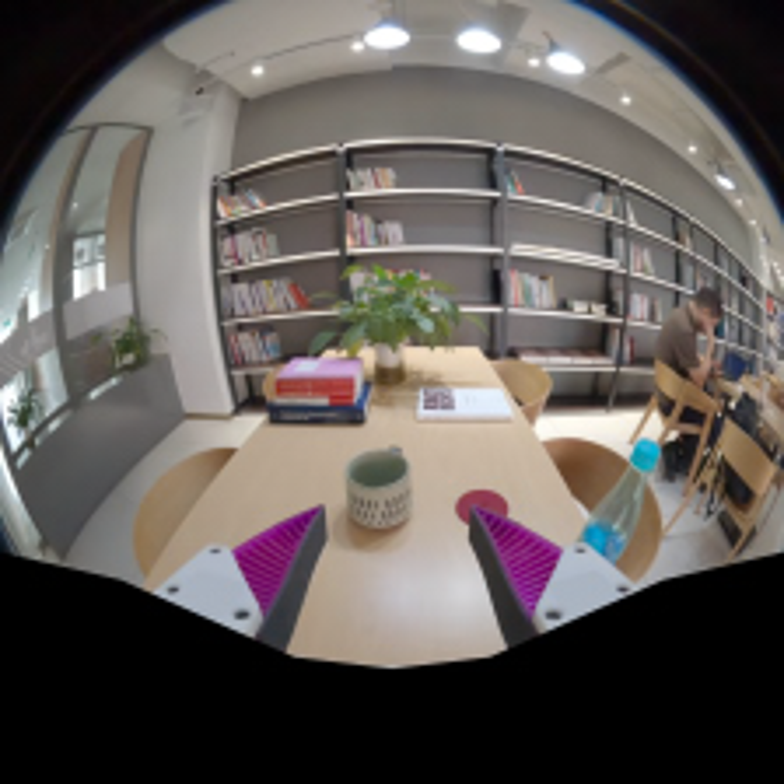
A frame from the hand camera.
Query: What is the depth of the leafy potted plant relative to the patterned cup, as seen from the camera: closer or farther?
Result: Farther
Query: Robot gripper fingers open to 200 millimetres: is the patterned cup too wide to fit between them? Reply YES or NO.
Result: NO
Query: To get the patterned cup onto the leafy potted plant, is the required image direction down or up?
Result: Up
